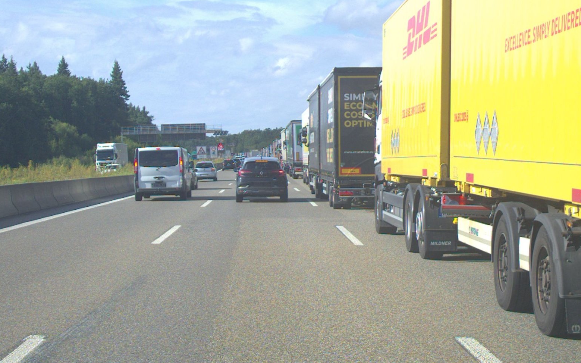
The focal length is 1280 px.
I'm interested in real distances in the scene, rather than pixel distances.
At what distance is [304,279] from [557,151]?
19.1 feet

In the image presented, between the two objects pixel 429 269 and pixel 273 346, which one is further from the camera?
pixel 429 269

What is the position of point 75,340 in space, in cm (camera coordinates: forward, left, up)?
(1043, 175, -129)

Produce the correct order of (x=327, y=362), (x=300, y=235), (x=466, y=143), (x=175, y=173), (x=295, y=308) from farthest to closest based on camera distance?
(x=175, y=173) → (x=300, y=235) → (x=466, y=143) → (x=295, y=308) → (x=327, y=362)

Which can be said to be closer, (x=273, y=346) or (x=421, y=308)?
(x=273, y=346)

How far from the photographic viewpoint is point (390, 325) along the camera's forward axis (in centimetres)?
1164

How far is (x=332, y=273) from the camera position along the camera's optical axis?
16881 millimetres

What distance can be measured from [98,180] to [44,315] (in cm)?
3822

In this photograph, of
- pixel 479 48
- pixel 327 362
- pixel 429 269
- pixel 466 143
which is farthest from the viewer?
pixel 429 269

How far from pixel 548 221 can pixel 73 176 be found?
34.9m

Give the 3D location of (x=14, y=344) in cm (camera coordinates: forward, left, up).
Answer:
(1028, 222, -130)

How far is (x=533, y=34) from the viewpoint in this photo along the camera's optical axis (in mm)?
11581

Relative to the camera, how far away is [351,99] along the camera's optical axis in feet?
116

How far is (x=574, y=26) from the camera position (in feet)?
32.8

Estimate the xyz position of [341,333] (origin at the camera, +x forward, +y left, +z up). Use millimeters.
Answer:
(11105, -446, -1312)

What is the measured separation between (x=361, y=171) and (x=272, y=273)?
18.9 meters

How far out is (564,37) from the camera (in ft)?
33.5

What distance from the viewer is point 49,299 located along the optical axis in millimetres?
13429

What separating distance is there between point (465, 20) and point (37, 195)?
75.2 feet

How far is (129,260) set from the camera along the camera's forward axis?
60.2ft

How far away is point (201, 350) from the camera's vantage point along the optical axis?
1014 centimetres

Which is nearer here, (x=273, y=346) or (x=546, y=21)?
(x=273, y=346)

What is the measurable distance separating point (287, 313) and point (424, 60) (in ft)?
27.1
